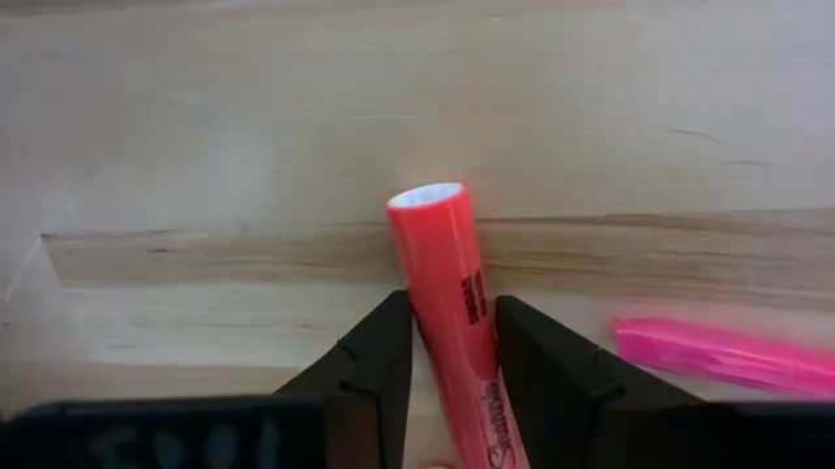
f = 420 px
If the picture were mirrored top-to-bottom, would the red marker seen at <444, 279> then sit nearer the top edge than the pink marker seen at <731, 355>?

no

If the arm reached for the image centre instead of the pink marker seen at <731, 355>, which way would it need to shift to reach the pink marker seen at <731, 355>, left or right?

right

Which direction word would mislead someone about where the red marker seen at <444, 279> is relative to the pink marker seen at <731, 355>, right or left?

right

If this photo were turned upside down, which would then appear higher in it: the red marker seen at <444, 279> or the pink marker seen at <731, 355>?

the pink marker

